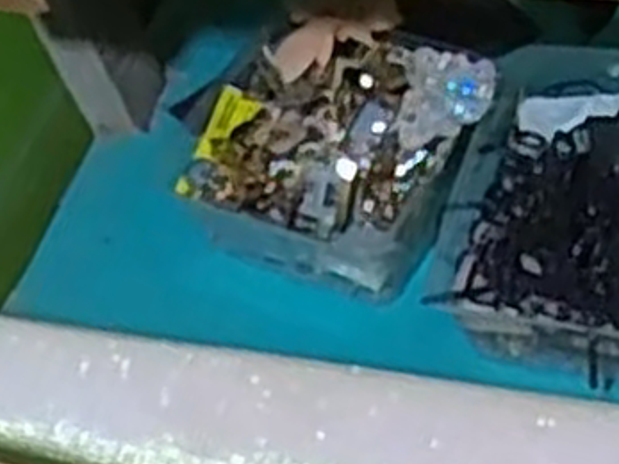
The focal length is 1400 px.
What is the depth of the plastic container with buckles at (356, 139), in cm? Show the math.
Endpoints: (381, 18), (275, 265)
True size ≈ 16.3 cm
Size in the image = √((381 − 275)² + (265 − 18)²) = 269 px
Distance from the camera = focal length × true size ÷ size in the image = 1400 × 16.3 ÷ 269 = 84.8 cm
